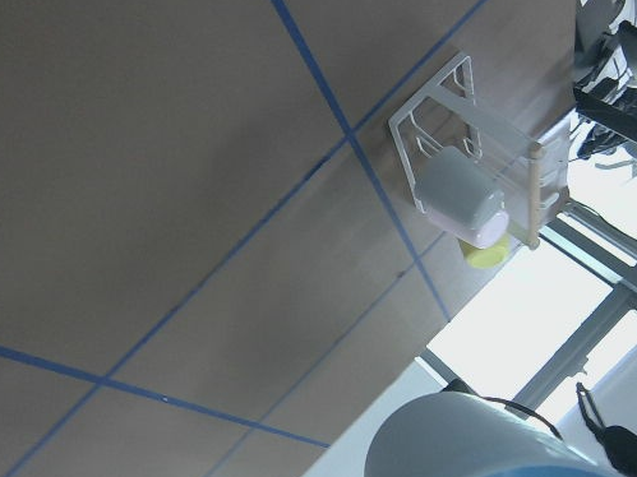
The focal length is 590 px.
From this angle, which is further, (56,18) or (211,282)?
(211,282)

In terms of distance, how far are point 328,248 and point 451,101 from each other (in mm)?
250

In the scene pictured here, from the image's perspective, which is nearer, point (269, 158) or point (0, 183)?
point (0, 183)

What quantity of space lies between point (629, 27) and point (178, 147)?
2.493ft

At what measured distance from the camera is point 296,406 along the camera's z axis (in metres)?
1.063

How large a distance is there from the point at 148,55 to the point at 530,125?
0.732 m

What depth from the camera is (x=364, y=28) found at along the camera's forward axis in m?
0.607

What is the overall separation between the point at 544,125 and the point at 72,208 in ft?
2.733

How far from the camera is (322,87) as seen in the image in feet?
2.021

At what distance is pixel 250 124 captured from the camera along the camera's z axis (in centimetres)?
58.1

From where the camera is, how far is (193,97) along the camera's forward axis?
1.698ft

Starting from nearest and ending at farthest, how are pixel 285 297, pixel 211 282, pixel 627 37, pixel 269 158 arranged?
pixel 269 158, pixel 211 282, pixel 285 297, pixel 627 37

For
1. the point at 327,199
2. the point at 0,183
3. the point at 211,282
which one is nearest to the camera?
the point at 0,183

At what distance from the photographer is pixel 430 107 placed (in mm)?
770

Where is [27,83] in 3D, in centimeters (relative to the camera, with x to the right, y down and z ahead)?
(-20.2, -10.8, 41.9)

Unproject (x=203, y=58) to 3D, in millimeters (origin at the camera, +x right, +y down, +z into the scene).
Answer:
(-96, -150, 501)

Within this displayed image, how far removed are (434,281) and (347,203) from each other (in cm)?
42.7

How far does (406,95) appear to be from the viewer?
0.721m

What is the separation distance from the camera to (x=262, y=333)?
83.0 cm

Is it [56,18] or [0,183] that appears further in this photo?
[0,183]

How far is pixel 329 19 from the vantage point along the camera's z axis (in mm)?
570

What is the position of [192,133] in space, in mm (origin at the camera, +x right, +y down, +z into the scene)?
(-113, -95, 539)

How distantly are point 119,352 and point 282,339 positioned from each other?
28.4 cm
